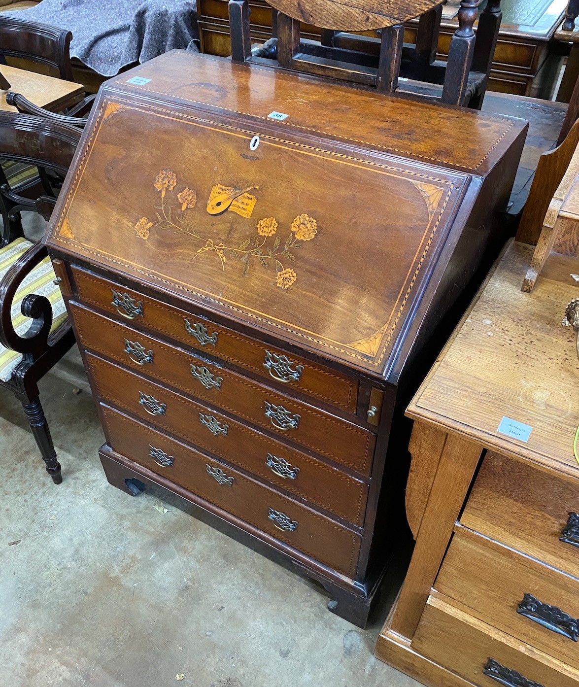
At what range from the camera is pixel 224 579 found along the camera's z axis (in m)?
1.76

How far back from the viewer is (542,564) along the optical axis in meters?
1.05

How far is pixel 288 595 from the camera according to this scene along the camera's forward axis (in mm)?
1720

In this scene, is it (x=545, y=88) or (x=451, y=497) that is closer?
(x=451, y=497)

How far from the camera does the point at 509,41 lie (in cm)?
263

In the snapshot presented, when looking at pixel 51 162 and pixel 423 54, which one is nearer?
pixel 423 54

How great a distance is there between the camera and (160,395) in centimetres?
156

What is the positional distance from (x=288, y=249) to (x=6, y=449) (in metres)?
1.57

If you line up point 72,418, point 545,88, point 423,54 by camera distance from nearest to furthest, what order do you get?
1. point 423,54
2. point 72,418
3. point 545,88

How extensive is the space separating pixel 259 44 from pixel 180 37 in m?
0.69

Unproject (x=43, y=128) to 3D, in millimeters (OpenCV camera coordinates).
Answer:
(-776, -677, 1743)

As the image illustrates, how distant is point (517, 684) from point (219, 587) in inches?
34.5

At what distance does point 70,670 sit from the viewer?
156cm

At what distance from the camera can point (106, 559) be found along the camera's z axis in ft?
5.92

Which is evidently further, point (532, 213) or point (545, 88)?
point (545, 88)

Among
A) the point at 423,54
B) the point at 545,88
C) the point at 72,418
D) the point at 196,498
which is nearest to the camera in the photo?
the point at 423,54

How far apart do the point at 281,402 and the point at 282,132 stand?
1.98ft

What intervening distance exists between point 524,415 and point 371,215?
1.55 feet

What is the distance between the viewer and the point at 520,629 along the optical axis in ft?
3.95

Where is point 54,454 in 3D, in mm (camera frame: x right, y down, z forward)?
(-828, 391, 1945)

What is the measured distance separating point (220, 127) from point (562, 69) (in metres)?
4.66

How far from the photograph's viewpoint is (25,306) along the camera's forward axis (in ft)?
5.56

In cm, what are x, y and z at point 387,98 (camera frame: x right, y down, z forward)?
(24, -59, 134)
